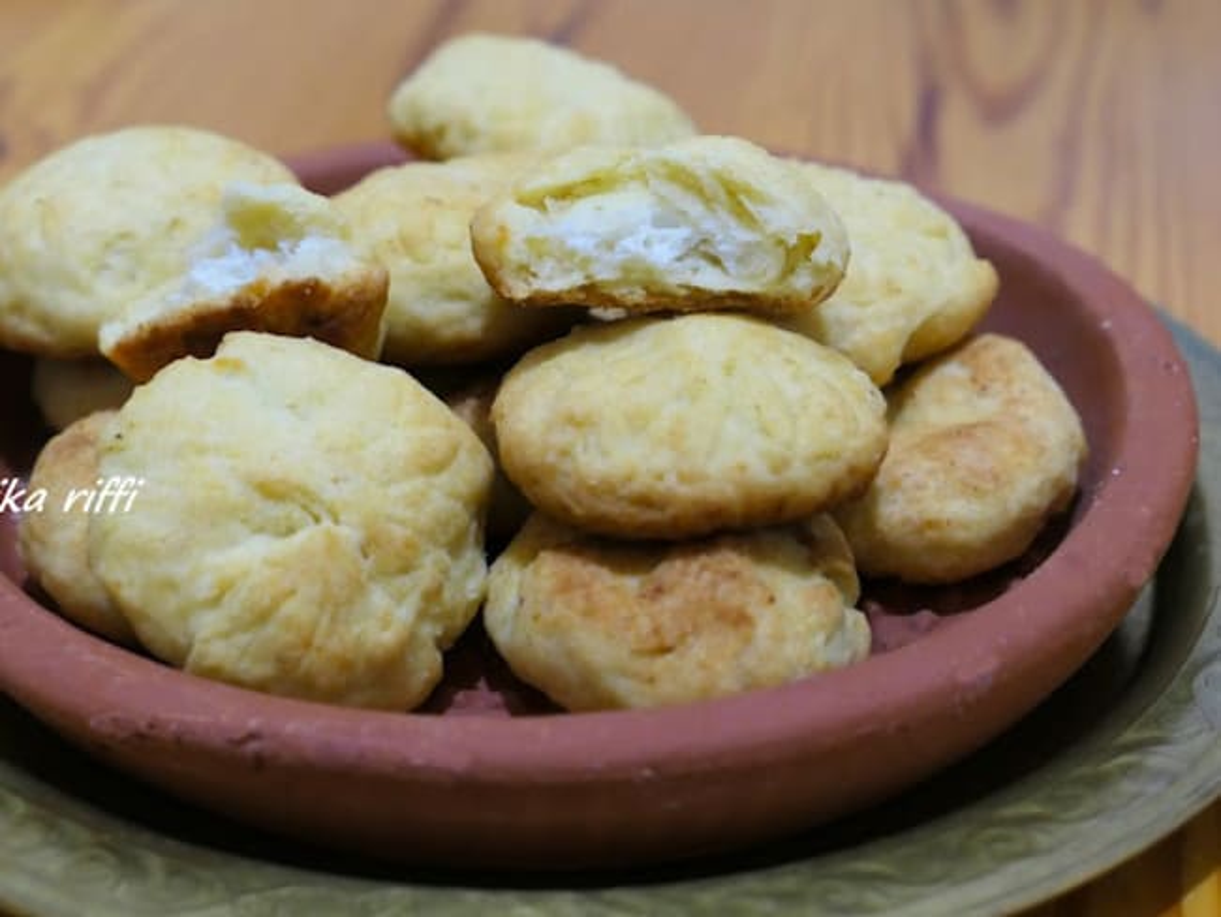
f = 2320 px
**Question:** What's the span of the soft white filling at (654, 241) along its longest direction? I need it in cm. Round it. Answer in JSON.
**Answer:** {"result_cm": 4}

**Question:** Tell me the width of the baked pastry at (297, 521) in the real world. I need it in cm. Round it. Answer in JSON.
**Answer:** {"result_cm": 6}

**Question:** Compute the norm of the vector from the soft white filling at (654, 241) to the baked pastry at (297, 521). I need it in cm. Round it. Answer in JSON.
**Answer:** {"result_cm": 8}

